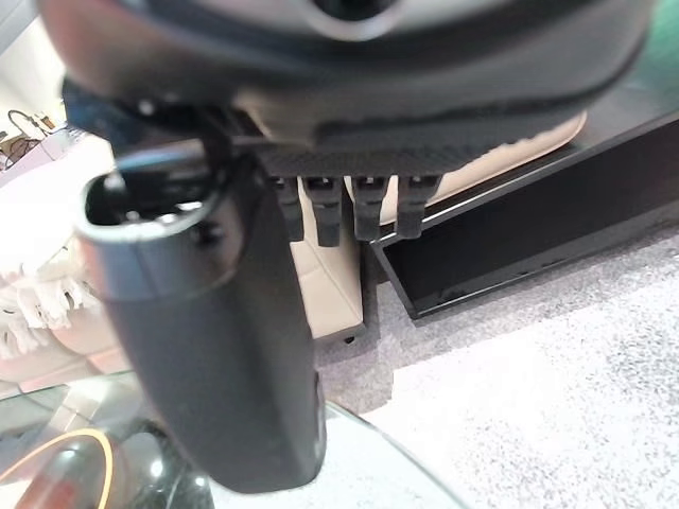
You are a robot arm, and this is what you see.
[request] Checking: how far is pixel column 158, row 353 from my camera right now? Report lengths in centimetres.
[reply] 5
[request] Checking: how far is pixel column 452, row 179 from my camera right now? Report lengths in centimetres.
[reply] 45
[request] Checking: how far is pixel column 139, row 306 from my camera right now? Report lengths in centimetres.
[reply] 5
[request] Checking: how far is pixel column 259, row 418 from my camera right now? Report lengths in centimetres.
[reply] 6
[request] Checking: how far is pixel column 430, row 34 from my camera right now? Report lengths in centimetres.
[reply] 4
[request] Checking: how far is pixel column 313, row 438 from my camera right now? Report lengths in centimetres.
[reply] 7
